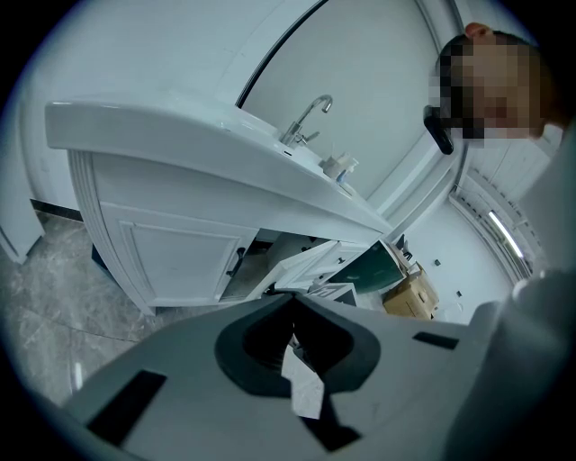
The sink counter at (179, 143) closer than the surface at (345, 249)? Yep.
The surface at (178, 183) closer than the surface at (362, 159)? Yep.
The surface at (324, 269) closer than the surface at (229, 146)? Nope.
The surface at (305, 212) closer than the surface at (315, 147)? Yep.
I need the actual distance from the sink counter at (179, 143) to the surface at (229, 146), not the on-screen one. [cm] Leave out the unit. 4.7
